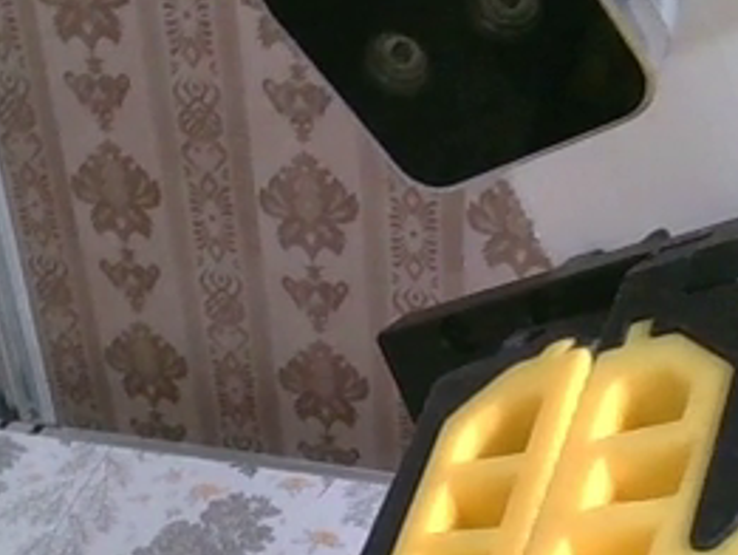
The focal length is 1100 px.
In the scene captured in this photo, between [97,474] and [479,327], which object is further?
[97,474]

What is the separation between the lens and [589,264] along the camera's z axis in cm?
15.6

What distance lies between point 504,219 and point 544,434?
0.572 m

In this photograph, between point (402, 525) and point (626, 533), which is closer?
point (626, 533)

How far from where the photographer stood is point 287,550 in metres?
0.656

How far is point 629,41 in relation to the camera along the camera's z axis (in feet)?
0.441

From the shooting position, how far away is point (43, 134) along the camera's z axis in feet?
2.528

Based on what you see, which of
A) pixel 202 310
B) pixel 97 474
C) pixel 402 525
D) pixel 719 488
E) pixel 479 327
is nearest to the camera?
pixel 719 488

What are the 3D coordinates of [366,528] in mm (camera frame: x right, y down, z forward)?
(-2, 156, 673)

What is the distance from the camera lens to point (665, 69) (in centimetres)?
14.5

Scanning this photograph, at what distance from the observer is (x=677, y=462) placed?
11.1 centimetres

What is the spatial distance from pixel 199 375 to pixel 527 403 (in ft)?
2.305

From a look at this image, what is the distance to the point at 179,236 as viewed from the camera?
77.2 centimetres

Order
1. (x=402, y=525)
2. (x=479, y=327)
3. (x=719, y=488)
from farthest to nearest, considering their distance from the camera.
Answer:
(x=479, y=327), (x=402, y=525), (x=719, y=488)

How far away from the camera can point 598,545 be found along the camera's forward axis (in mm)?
108

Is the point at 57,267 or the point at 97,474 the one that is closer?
the point at 97,474

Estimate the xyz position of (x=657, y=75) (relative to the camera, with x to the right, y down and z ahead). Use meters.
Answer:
(0.035, -0.024, 0.137)

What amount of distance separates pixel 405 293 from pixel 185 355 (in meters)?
0.185

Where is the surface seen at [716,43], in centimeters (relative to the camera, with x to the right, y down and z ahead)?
(4.4, -2.9, 14.2)

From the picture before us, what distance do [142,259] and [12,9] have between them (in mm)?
182

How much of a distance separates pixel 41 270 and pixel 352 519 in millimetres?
313

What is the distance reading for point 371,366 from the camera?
76.9 centimetres

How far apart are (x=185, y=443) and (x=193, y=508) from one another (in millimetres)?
158
